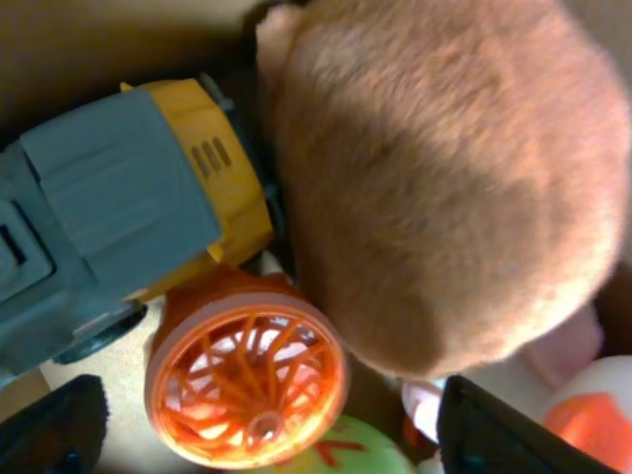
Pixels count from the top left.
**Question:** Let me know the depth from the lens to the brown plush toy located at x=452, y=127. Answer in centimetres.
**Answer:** 8.0

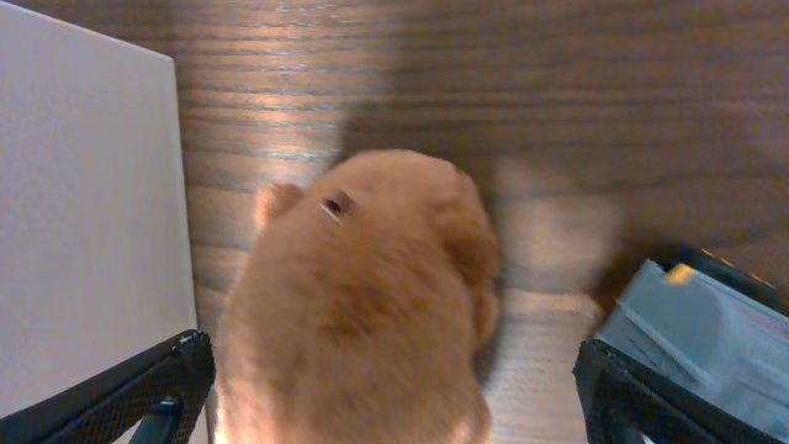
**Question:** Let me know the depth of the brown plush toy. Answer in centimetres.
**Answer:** 9.2

